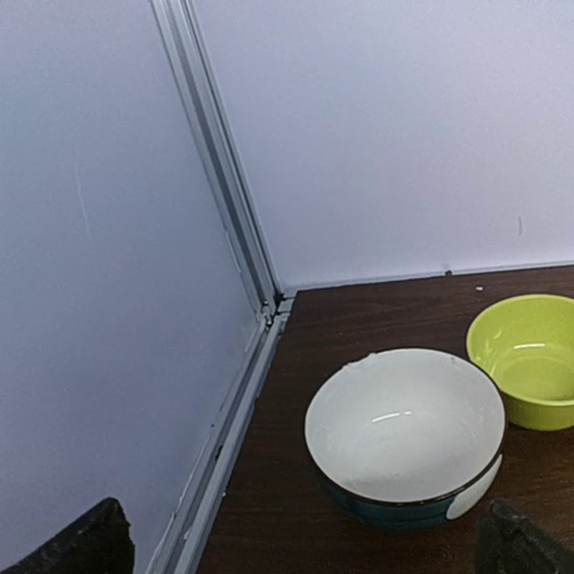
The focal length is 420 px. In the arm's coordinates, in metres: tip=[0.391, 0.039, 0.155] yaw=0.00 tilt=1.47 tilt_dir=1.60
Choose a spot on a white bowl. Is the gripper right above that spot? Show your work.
White bowl: at (406, 424)
Spot straight below the gripper: below the image
Gap right in the image ≈ 0.041 m
Gap up in the image ≈ 0.137 m
Image right, in the arm's axes = (cos(yaw), sin(yaw)) = (cos(0.00), sin(0.00)) = (1.000, 0.000)
Image up, in the arm's axes = (-sin(yaw), cos(yaw)) = (0.000, 1.000)
Move = gap right * image right + gap up * image up = 0.041 * (1.000, 0.000) + 0.137 * (0.000, 1.000) = (0.041, 0.137) m
New position = tip + move = (0.391, 0.039) + (0.041, 0.137) = (0.432, 0.176) m
Length of the move = sqrt(0.041^2 + 0.137^2) = 0.143 m
Lined up (within 0.02 m)? 0.143 >= 0.02, so no
